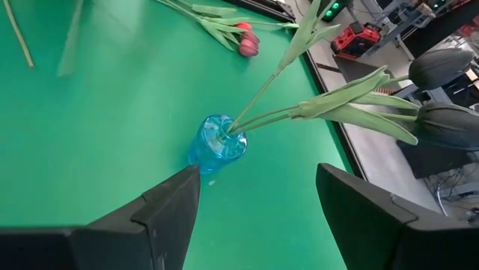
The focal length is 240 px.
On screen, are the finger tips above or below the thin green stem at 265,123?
below

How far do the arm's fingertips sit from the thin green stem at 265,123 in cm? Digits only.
16.8

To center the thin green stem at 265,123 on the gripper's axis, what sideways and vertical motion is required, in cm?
right by 1.9, down by 3.0

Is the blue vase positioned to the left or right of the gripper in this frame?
left

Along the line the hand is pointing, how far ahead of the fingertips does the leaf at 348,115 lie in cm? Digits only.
11.8

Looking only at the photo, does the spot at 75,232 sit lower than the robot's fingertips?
yes

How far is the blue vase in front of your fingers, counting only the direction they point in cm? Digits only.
19.0

